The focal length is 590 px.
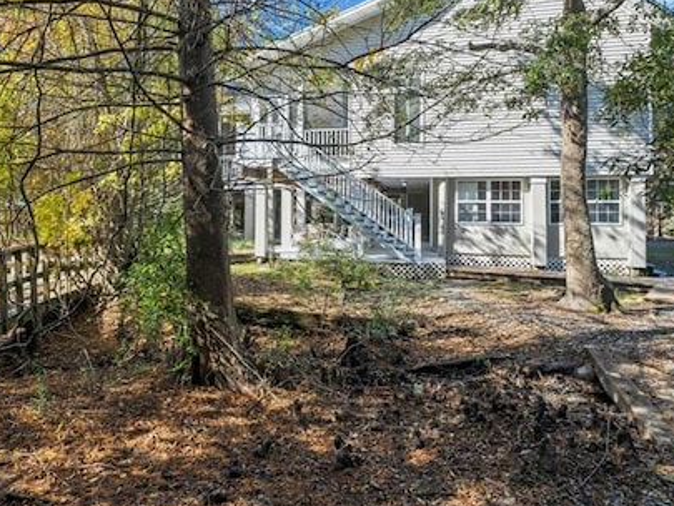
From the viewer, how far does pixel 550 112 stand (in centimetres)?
1477

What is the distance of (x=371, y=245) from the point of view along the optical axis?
14.7 meters

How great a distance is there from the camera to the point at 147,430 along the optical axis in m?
3.77

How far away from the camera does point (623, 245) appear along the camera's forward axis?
49.5ft

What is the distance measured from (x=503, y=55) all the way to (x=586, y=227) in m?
3.99

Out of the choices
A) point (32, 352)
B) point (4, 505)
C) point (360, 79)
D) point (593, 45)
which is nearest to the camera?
point (4, 505)

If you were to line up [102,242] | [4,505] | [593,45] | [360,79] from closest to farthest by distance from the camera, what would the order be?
[4,505] < [360,79] < [102,242] < [593,45]

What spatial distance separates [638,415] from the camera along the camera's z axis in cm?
431

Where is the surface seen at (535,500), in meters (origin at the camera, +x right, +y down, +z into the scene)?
(0.99, 1.24, 3.16)

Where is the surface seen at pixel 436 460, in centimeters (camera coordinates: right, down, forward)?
(58, 121, 361)

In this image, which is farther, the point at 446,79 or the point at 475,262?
the point at 475,262

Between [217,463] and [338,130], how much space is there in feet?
39.9

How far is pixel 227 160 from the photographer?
5.36 metres

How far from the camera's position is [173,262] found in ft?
16.1

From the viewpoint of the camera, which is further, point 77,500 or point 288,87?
point 288,87

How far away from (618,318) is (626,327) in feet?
3.02

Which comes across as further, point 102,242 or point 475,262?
point 475,262

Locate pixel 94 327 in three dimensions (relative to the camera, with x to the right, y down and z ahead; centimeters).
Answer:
(-296, 90, 713)

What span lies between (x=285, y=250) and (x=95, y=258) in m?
9.40

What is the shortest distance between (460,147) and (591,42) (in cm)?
676

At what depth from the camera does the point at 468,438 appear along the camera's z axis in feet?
13.1

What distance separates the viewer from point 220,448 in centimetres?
355

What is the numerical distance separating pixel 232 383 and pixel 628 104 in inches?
154
